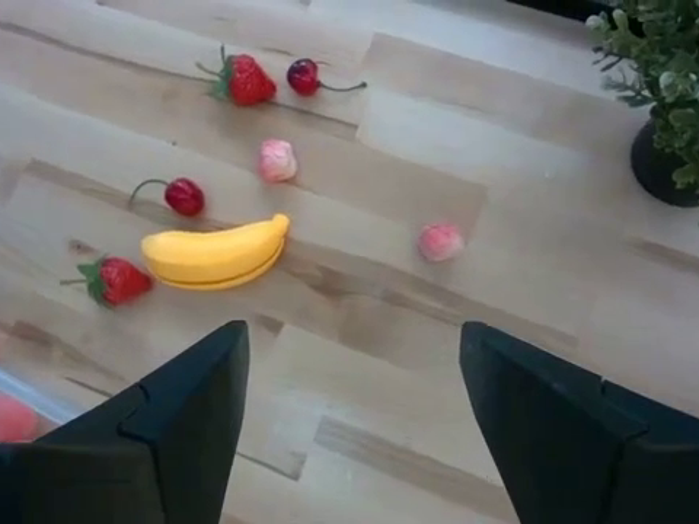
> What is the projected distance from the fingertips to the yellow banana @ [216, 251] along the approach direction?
Projected onto the approach axis, the distance from the fingertips to the yellow banana @ [216, 251] comes to 180 mm.
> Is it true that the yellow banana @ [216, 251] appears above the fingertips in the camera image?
Yes.
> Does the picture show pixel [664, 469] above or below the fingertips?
In the picture, pixel [664, 469] is below the fingertips.
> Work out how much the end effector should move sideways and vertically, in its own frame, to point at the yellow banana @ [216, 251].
The alignment correction needed for the yellow banana @ [216, 251] in the gripper frame is 76 mm to the left and 41 mm down.
